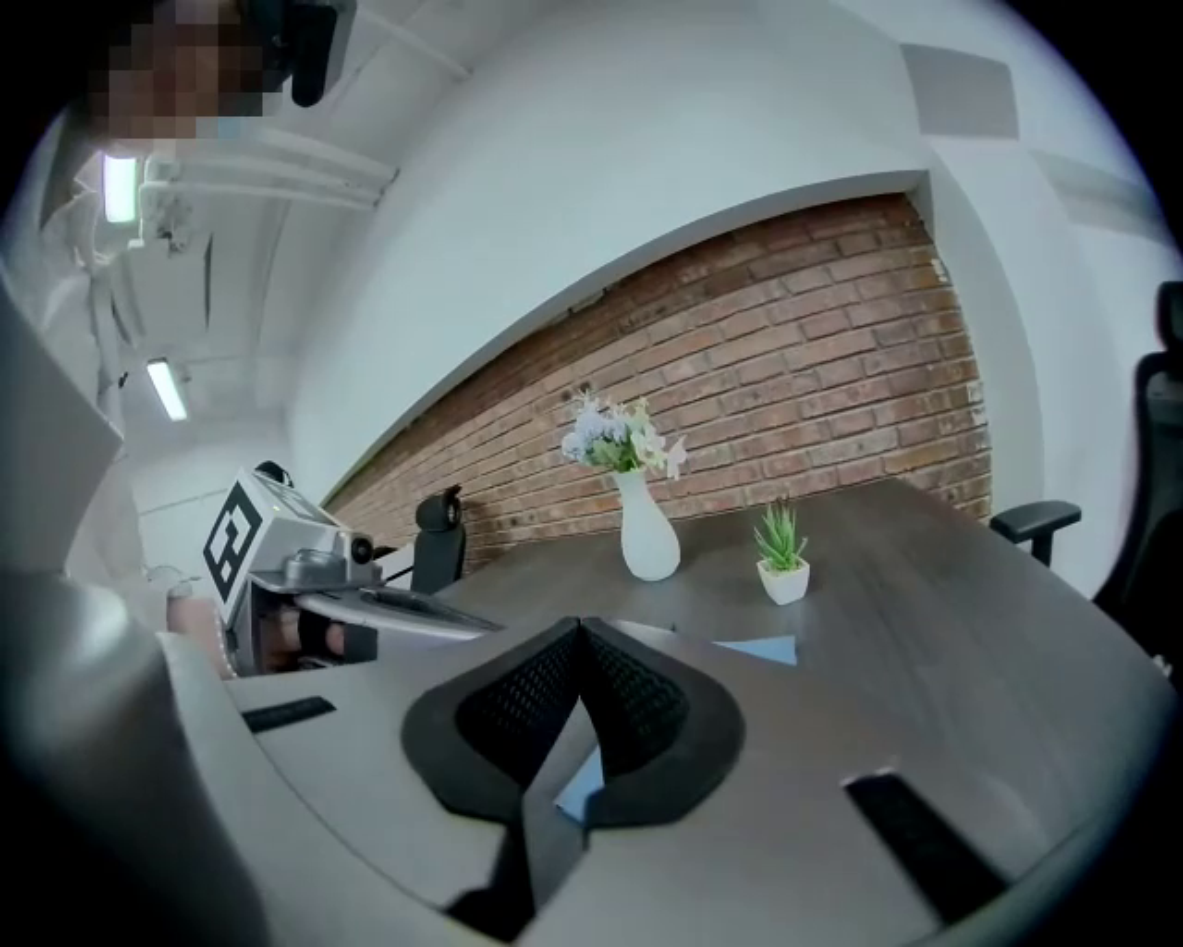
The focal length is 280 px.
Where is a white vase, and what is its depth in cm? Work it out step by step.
Position in the image: (651, 548)
Edge pixels: (621, 529), (668, 522)
Size in pixels = sqrt((668 - 621)**2 + (529 - 522)**2) = 48 px
Physical size ~ 8.6 cm
Distance from the camera = focal length * physical size / size in pixels = 280 * 8.6 / 48 = 50.2 cm
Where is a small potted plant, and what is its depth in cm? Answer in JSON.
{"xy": [782, 566], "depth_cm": 30.0}
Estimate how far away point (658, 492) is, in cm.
78.9
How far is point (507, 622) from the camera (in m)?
0.484
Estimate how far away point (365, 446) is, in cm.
141.7
